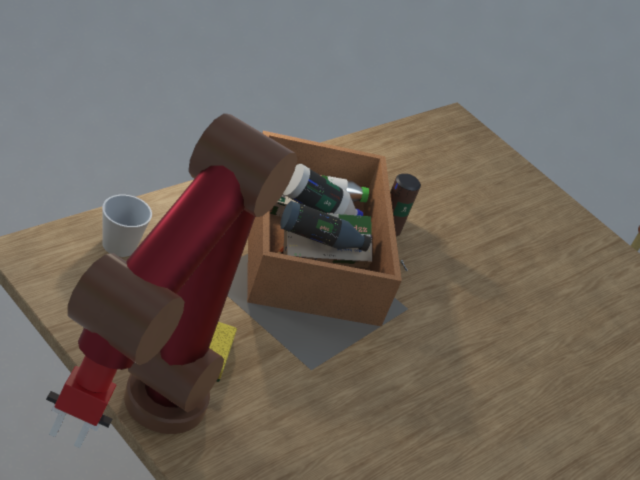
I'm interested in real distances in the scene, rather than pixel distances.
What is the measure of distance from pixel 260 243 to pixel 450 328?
416 millimetres

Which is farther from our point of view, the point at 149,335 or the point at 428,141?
the point at 428,141

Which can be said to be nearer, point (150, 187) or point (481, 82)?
point (150, 187)

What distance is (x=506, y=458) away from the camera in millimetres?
2071

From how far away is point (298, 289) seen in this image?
7.110ft

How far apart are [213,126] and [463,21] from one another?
3798 millimetres

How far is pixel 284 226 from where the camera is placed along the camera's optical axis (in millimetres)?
2200

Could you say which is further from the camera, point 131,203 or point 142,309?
point 131,203

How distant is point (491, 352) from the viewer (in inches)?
89.37

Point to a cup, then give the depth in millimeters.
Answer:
(124, 223), 2212 millimeters

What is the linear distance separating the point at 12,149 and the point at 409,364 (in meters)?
1.989

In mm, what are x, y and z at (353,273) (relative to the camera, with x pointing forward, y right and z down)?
(2146, 61, 61)

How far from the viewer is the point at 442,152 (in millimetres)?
2747

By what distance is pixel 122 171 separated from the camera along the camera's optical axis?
380.6 cm

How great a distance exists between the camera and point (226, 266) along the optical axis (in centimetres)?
172.8

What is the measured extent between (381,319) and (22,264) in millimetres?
662

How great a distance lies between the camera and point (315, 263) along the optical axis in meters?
2.132

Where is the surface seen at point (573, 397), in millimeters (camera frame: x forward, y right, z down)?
(2239, 478, 297)
